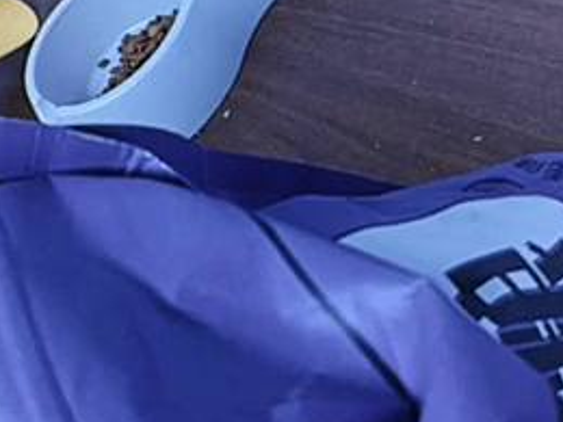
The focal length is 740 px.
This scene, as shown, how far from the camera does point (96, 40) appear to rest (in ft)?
1.712

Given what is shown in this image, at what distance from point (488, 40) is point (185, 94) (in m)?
0.182

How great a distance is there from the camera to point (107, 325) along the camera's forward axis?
0.258ft

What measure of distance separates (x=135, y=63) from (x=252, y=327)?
435 mm

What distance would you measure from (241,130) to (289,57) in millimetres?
57

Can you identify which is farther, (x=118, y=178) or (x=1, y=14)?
(x=1, y=14)

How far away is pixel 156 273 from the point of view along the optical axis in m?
0.085

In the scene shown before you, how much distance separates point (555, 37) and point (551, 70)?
23 millimetres

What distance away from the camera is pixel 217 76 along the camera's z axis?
1.490ft

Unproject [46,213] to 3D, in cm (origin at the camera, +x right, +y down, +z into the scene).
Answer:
(-3.1, 0.0, 9.3)

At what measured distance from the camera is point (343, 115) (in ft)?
1.357

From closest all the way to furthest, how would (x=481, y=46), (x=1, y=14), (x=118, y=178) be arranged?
(x=118, y=178)
(x=481, y=46)
(x=1, y=14)

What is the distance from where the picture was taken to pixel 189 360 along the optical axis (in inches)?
2.98

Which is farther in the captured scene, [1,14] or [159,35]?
[1,14]

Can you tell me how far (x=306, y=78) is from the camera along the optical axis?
1.438 ft

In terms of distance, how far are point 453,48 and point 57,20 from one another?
0.927 feet

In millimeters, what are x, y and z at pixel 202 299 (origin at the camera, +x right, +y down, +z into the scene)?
(-9, 10, 81)

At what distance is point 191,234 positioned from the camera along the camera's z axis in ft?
0.287

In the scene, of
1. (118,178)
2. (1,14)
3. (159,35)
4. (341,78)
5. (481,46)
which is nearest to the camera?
(118,178)

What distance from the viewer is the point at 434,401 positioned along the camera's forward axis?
0.068 m

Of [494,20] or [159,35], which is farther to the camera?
[159,35]

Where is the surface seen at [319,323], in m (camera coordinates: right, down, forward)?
(0.004, 0.012, 0.076)
